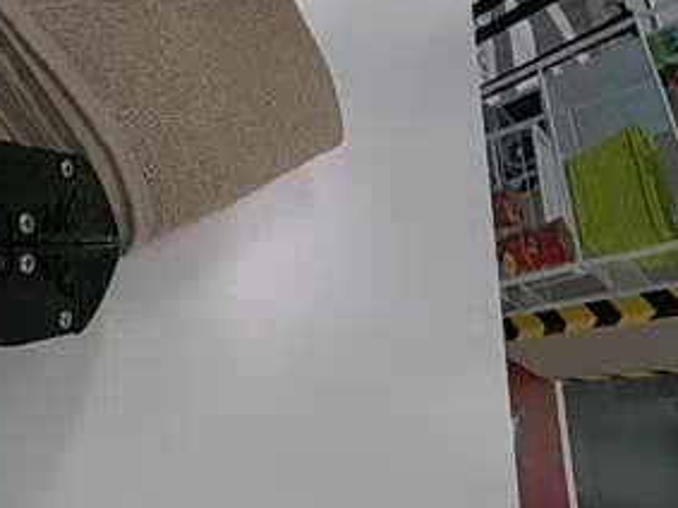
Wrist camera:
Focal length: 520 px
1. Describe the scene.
A folded brown towel lies on a plain white surface, next to a black gripper part with screws at the left edge. To the right, beyond the surface, are white wire baskets or shelves holding a green cloth and some red items. Below them is a strip of black and yellow hazard markings.
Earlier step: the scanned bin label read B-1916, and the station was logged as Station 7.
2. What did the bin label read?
The bin label read B-1916.
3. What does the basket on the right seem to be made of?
It seems to be made of white-coated metal wire.
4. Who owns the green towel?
Can't tell from the photo.
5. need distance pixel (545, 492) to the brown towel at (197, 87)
107.0 inches
